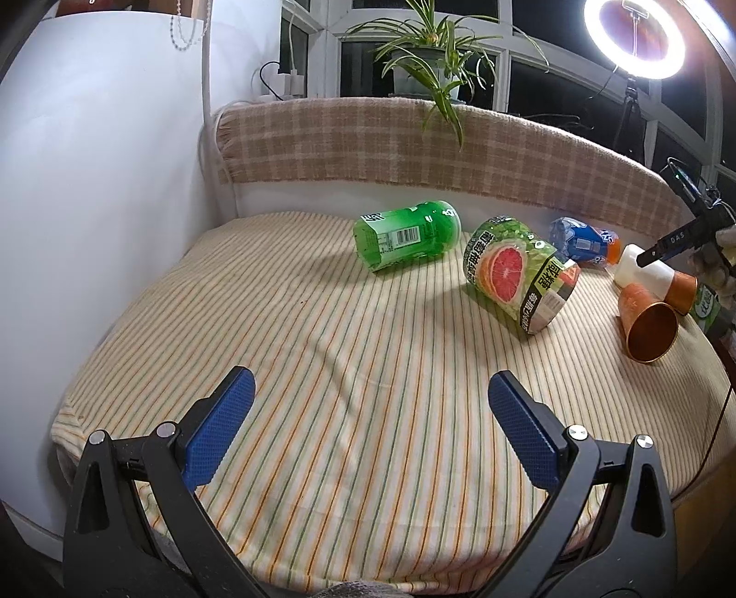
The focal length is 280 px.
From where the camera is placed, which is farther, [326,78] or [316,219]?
[326,78]

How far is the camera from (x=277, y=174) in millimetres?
422

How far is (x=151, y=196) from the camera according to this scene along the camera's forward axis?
0.303 metres

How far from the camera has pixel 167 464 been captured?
0.157 feet

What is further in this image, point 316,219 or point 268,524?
point 316,219

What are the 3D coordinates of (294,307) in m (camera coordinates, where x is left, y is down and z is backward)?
(0.071, 0.014, -0.263)

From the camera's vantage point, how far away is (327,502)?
128 millimetres

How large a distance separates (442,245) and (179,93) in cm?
46.0

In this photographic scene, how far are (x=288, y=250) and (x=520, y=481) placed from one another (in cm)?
34.7

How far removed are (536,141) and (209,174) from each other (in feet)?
1.800

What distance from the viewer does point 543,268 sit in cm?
20.3

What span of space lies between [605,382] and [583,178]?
344 millimetres

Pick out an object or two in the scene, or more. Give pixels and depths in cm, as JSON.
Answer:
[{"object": "grapefruit-label cup", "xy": [520, 272], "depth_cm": 21.7}, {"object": "green cup", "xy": [407, 235], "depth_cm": 29.8}, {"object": "plaid-covered backrest", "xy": [414, 143], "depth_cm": 36.9}]

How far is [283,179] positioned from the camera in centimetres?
42.8

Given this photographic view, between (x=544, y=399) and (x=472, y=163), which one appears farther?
(x=472, y=163)

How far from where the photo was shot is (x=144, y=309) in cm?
24.7

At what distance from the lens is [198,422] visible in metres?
0.066

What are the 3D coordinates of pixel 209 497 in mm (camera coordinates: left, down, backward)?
(95, 123, -117)
